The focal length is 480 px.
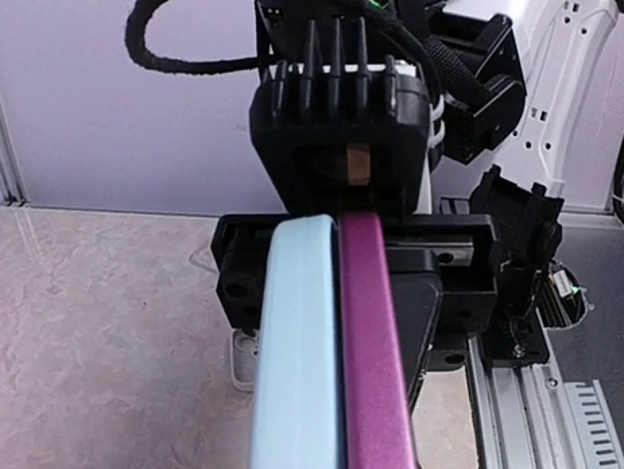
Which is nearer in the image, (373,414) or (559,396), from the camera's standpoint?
(373,414)

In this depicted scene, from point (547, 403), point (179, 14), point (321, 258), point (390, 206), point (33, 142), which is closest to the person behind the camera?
point (321, 258)

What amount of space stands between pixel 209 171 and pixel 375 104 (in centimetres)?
63.6

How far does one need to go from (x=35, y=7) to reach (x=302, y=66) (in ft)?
2.31

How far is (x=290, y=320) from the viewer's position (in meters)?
0.07

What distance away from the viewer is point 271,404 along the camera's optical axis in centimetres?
6.2

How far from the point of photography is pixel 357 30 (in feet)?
0.30

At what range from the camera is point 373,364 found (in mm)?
67

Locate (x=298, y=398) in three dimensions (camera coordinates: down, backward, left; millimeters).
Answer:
(22, -63, 2)

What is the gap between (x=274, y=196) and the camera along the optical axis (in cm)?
70.8

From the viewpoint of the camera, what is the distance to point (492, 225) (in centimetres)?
15.5

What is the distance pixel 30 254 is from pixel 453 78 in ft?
1.95

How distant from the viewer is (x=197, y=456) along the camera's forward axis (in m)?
0.35

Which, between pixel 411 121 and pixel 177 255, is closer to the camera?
pixel 411 121

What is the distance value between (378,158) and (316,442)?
0.06 m

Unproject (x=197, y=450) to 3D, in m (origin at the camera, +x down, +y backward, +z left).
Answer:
(0.176, -0.354, 0.094)

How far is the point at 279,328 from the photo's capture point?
0.237ft

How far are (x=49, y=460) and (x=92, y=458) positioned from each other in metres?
0.04

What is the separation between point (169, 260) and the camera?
569mm

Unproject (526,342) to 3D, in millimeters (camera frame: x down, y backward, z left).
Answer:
(107, -428, -210)

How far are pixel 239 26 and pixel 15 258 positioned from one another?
0.44 metres

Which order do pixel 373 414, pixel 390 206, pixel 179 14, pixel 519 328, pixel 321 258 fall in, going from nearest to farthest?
pixel 373 414 → pixel 321 258 → pixel 390 206 → pixel 519 328 → pixel 179 14

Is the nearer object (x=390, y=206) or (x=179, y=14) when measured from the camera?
(x=390, y=206)
